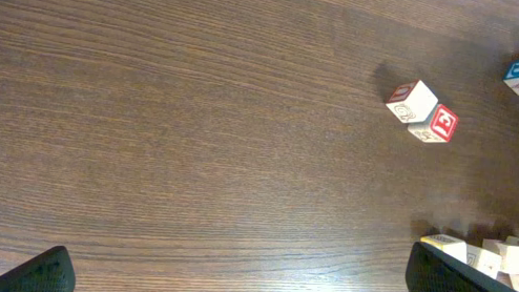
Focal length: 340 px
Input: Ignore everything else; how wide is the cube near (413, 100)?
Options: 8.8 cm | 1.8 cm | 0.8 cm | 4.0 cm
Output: 4.0 cm
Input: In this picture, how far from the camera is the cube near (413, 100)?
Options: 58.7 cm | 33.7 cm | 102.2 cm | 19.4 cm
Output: 33.7 cm
